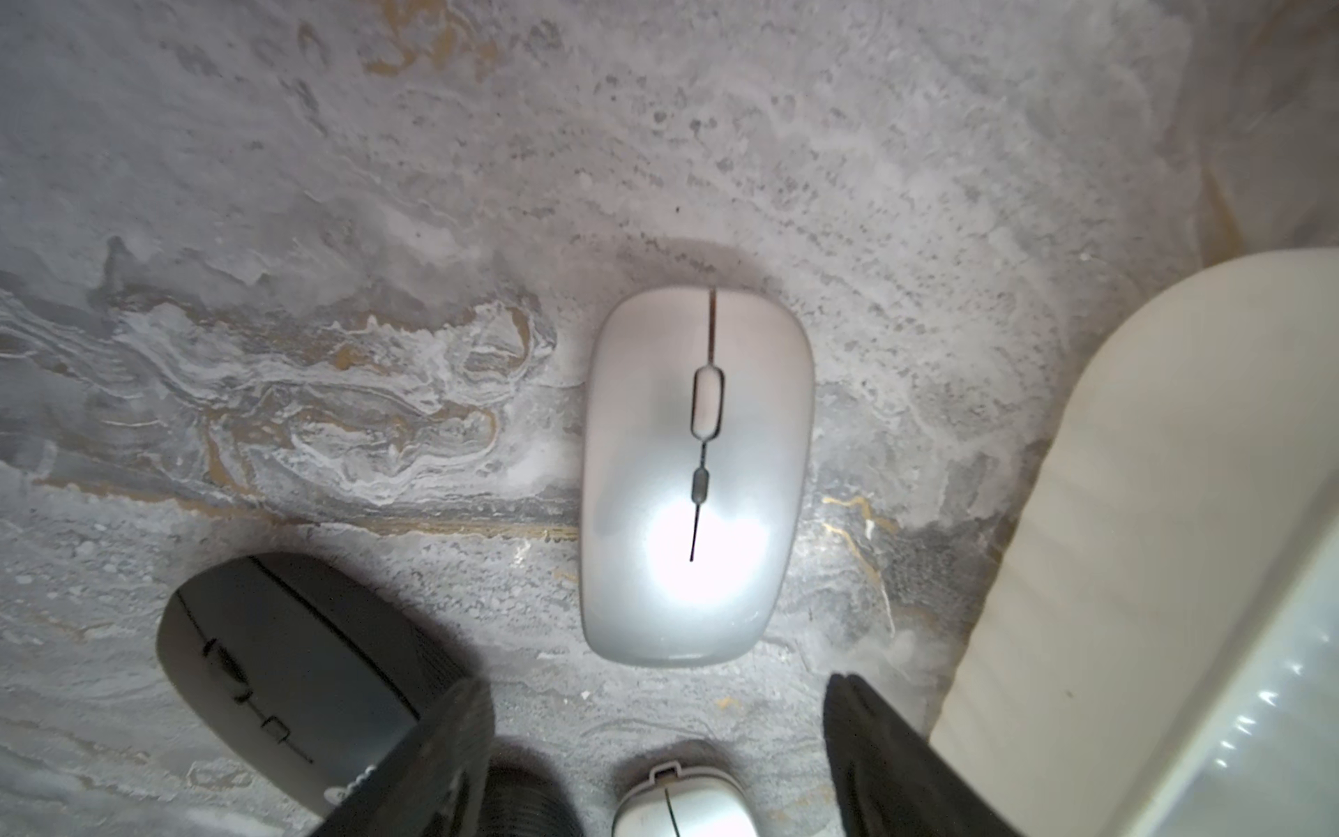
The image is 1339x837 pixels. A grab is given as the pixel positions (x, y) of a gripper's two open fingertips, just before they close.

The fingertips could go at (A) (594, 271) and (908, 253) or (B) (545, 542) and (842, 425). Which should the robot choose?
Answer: B

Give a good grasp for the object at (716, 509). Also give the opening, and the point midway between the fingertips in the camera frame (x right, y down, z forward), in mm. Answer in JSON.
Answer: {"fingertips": [[540, 484], [826, 501]], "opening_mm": 82, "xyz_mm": [9, 17, 133]}

